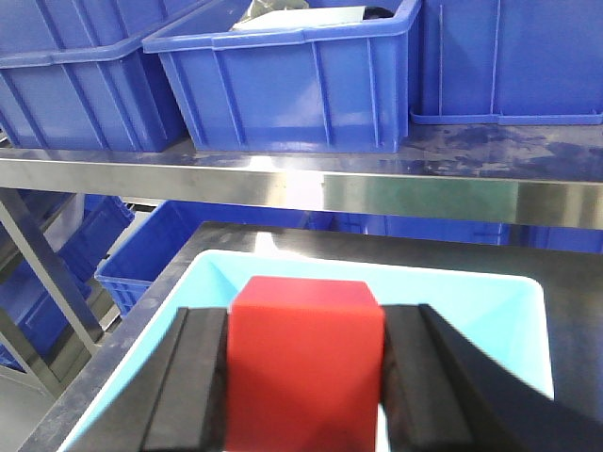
**Question:** The spot at pixel (149, 116) nearer to the lens than the spot at pixel (198, 345)?
[A] No [B] Yes
**Answer:** [A] No

**Question:** The red cube at (303, 377) nearer to the lens than the pale turquoise bin at (470, 311)?
[A] No [B] Yes
**Answer:** [B] Yes

**Question:** The spot at pixel (348, 365) nearer to the lens than the spot at pixel (217, 64)?
[A] No [B] Yes
**Answer:** [B] Yes

**Question:** The spot at pixel (496, 132) nearer to the lens than the spot at pixel (121, 172)?
[A] No [B] Yes
**Answer:** [B] Yes

**Question:** The spot at pixel (401, 14) is less than 20 cm from camera, true?
[A] Yes [B] No
**Answer:** [B] No

**Question:** Let me check the distance from the pale turquoise bin at (470, 311) to the spot at pixel (496, 132).
[A] 28.6 cm [B] 58.0 cm [C] 117.3 cm
**Answer:** [A] 28.6 cm

